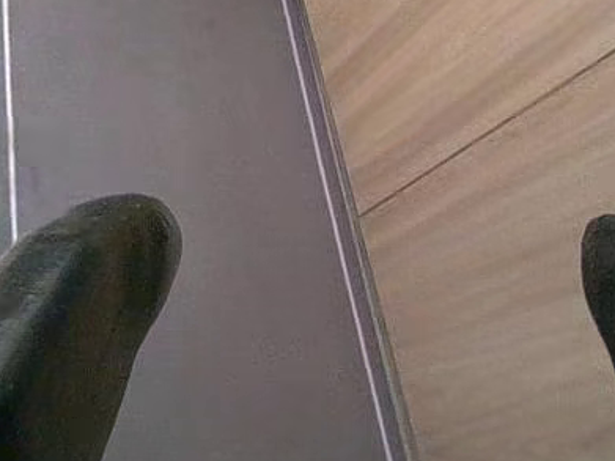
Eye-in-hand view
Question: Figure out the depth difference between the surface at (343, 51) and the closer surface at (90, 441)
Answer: Approximately 902 mm.

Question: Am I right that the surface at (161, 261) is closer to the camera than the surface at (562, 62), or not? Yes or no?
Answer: Yes.

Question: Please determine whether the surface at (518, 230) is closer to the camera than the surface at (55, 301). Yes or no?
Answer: No.

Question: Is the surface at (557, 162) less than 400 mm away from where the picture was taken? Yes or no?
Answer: No.

